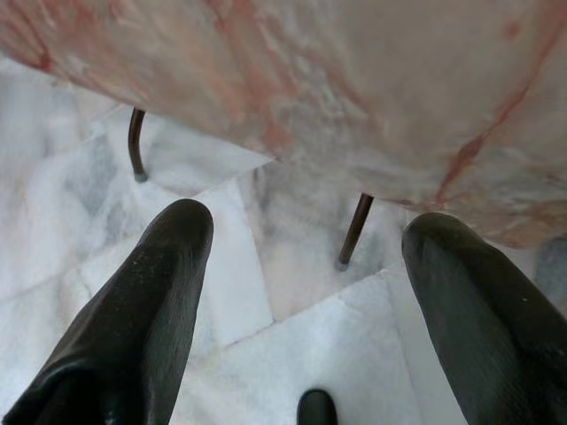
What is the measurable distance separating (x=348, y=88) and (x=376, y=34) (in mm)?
64

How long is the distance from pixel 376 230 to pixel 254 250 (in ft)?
0.809

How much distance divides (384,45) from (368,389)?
56.1 cm

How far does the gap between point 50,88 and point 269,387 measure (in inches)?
33.44

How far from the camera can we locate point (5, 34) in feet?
1.672

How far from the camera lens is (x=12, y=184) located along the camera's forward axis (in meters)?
0.772

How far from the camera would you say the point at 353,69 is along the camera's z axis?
11.88 inches

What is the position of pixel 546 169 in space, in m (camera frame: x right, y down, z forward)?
(0.230, -0.040, 0.306)

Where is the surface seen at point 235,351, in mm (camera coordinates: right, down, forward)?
(-89, 248, 646)

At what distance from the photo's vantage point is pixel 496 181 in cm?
34.8

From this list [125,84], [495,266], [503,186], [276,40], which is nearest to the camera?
[495,266]

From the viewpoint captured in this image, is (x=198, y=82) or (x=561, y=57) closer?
(x=561, y=57)

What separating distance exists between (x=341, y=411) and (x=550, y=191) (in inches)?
18.89

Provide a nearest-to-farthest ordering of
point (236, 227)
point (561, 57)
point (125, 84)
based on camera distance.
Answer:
point (561, 57), point (125, 84), point (236, 227)

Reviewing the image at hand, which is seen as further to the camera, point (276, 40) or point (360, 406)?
point (360, 406)

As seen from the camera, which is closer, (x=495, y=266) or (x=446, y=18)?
(x=495, y=266)

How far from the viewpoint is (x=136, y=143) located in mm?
685

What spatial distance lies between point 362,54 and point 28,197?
0.783m

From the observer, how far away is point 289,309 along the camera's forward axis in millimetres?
666

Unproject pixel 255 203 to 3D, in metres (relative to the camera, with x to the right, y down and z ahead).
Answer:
(-0.060, -0.024, 0.739)

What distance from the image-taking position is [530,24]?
215 mm

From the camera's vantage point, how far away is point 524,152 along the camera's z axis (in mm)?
301

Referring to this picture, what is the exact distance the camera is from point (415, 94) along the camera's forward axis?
297 millimetres
